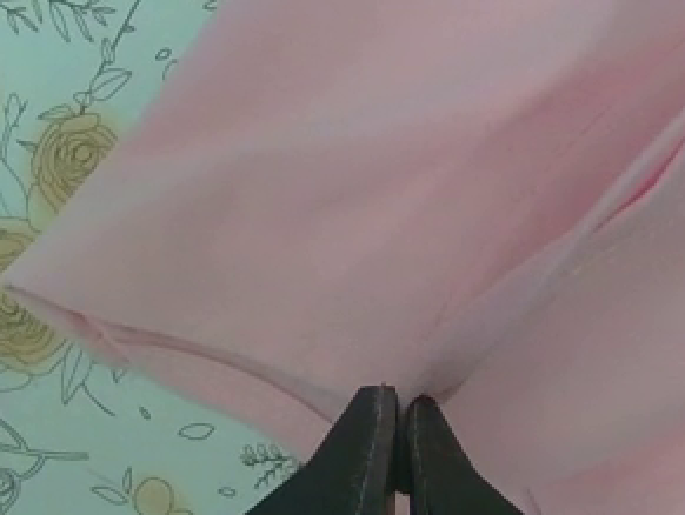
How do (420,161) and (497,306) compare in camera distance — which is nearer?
(497,306)

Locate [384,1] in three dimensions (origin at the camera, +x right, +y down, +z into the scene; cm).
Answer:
(1.0, -5.7, 20.8)

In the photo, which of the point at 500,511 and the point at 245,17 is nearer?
the point at 500,511

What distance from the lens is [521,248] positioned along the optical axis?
0.21 meters

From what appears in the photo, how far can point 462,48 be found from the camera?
0.670 ft

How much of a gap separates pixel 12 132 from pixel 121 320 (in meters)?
0.06

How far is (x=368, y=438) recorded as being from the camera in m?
0.12

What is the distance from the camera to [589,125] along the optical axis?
200mm

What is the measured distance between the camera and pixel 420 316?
0.21 metres

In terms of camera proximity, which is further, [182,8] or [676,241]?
[182,8]

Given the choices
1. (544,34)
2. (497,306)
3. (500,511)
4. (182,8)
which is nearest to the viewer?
(500,511)

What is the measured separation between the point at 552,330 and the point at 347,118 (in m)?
0.07

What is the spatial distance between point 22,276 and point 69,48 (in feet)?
0.19

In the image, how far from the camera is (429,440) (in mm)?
116

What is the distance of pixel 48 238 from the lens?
0.749 feet

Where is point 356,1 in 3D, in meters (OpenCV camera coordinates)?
(0.003, -0.057, 0.209)

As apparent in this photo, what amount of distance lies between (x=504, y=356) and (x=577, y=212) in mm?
40

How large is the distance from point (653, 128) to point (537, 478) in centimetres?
7.9

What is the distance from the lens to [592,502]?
199 millimetres

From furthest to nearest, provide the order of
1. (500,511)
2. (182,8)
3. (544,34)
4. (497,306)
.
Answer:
(182,8)
(544,34)
(497,306)
(500,511)

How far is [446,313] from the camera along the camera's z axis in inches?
8.29

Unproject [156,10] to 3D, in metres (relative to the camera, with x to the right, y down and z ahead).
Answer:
(-0.044, -0.058, 0.225)

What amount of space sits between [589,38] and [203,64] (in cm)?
8.8
